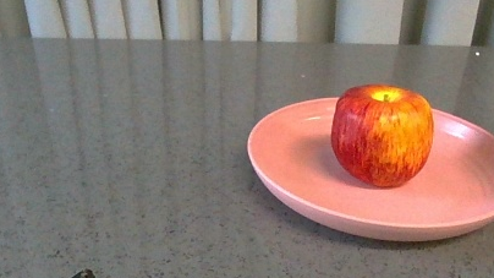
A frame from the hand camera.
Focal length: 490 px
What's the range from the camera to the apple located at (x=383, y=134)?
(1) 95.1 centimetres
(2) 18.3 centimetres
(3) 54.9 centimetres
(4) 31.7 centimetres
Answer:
4
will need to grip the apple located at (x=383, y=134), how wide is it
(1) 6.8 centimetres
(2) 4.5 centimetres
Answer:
1
